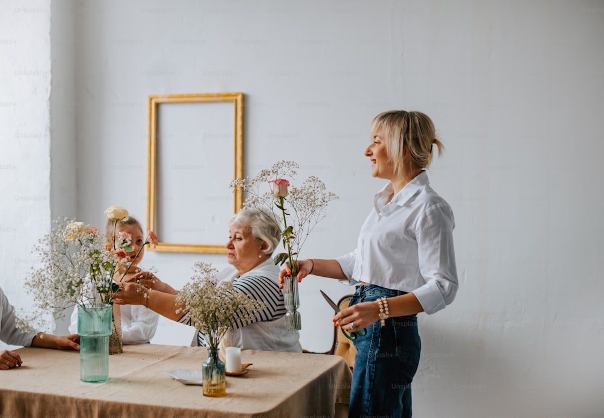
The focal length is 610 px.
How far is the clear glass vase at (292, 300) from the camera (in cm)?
223.0
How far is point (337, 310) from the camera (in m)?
2.16
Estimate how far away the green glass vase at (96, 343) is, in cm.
203.7
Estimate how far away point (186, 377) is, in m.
2.06
